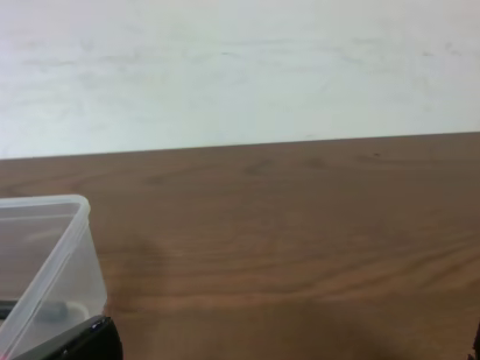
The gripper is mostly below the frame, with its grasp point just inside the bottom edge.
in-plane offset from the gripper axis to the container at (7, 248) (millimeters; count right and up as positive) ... (-244, -94)
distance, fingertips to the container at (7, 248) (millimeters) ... 333
